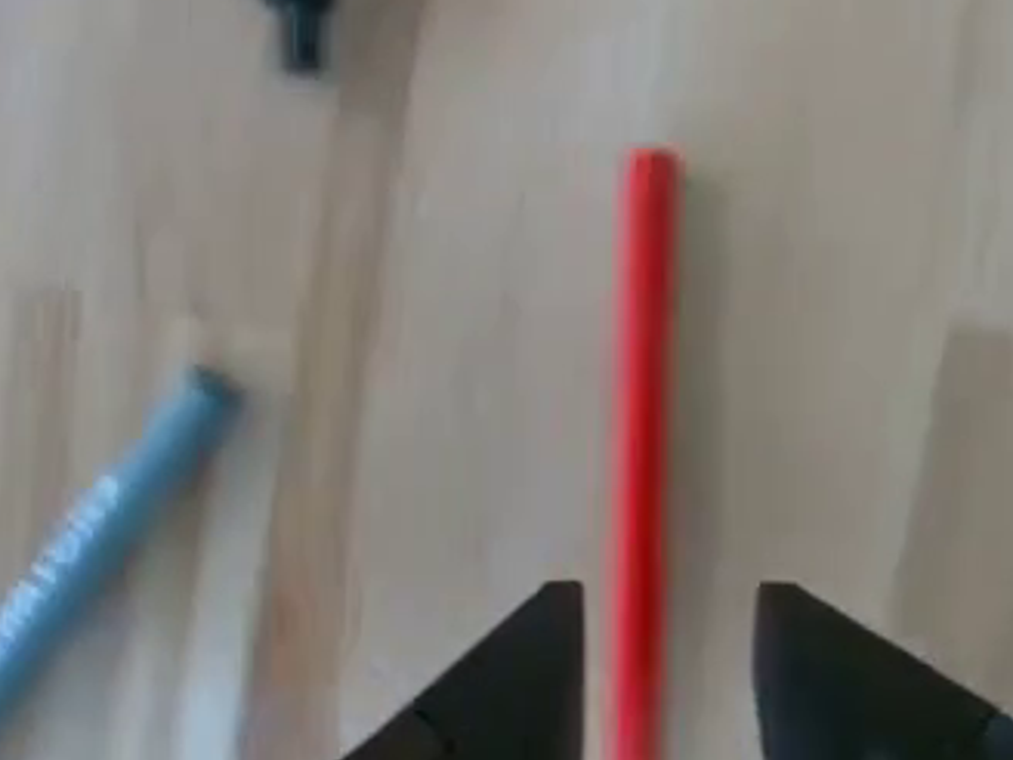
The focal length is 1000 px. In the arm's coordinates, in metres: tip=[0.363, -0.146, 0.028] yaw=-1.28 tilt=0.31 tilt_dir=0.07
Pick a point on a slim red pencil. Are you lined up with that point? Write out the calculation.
Slim red pencil: at (640, 486)
Going straight down, the gripper lands at: (645, 577)
Gap right in the image ~ -0.001 m
Gap up in the image ~ 0.014 m
Image right, in the arm's axes = (cos(yaw), sin(yaw)) = (cos(-1.28), sin(-1.28)) = (0.287, -0.958)
Image up, in the arm's axes = (-sin(yaw), cos(yaw)) = (0.958, 0.287)
Move = gap right * image right + gap up * image up = -0.001 * (0.287, -0.958) + 0.014 * (0.958, 0.287) = (0.013, 0.005) m
New position = tip + move = (0.363, -0.146) + (0.013, 0.005) = (0.376, -0.141) m
Distance to move = sqrt(0.013**2 + 0.005**2) = 0.014 m
Lined up (within 0.02 m)? 0.014 < 0.02, so yes
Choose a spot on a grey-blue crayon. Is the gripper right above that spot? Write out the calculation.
Grey-blue crayon: at (57, 591)
Going straight down, the gripper lands at: (645, 577)
Gap right in the image ~ -0.082 m
Gap up in the image ~ 0.001 m
Image right, in the arm's axes = (cos(yaw), sin(yaw)) = (cos(-1.28), sin(-1.28)) = (0.287, -0.958)
Image up, in the arm's axes = (-sin(yaw), cos(yaw)) = (0.958, 0.287)
Move = gap right * image right + gap up * image up = -0.082 * (0.287, -0.958) + 0.001 * (0.958, 0.287) = (-0.023, 0.079) m
New position = tip + move = (0.363, -0.146) + (-0.023, 0.079) = (0.340, -0.067) m
Distance to move = sqrt((-0.023)**2 + 0.079**2) = 0.082 m
Lined up (within 0.02 m)? 0.082 >= 0.02, so no
